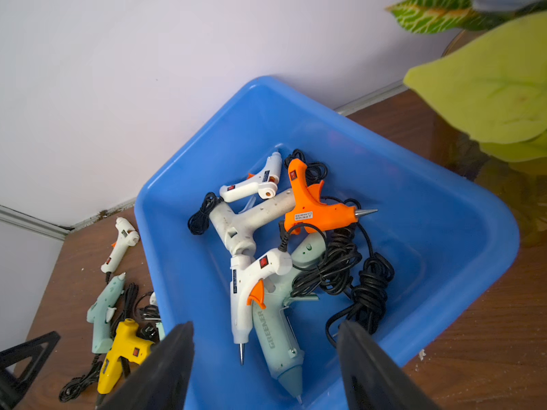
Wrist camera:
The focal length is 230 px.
The distance from the camera to the blue storage box located at 450,199 is 7.4 inches.
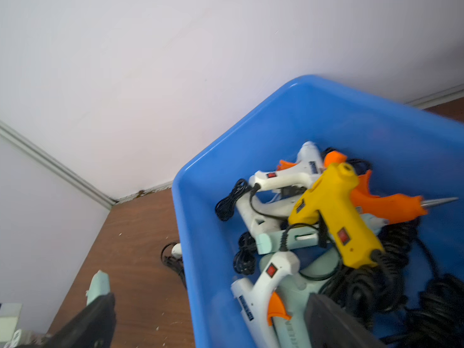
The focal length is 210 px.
The distance from the camera to the yellow glue gun located at 337,219 is 8.8 inches.
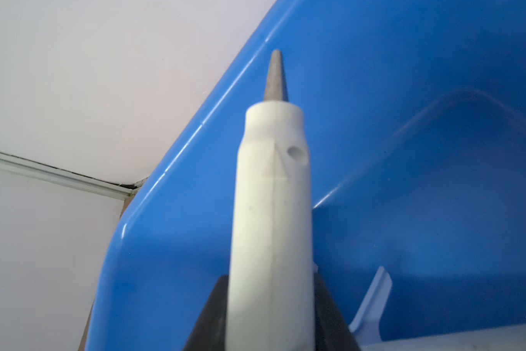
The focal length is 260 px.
The distance from the camera to the white glue gun located at 269,214 is 2.7 inches.
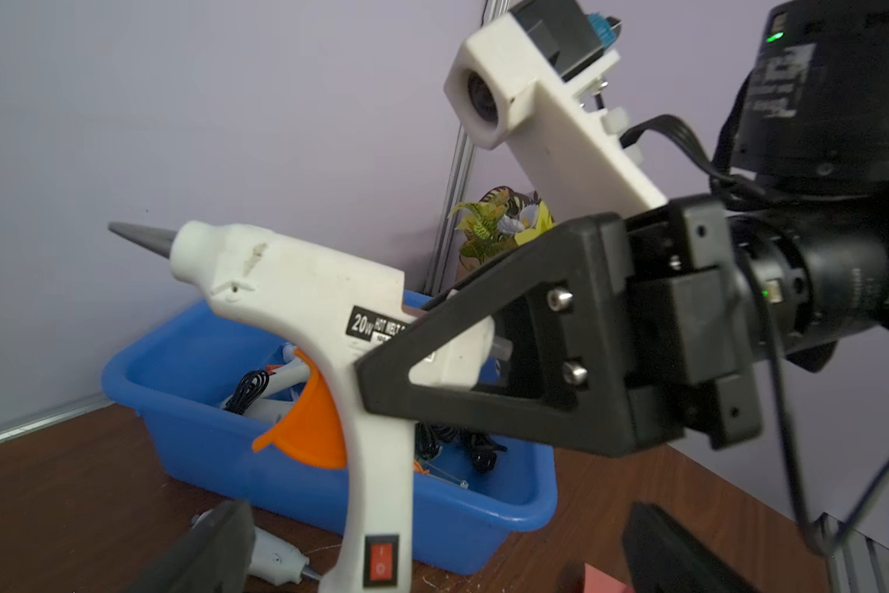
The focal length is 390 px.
The distance from the camera to the storage box located at 233,467 is 13.7 inches.
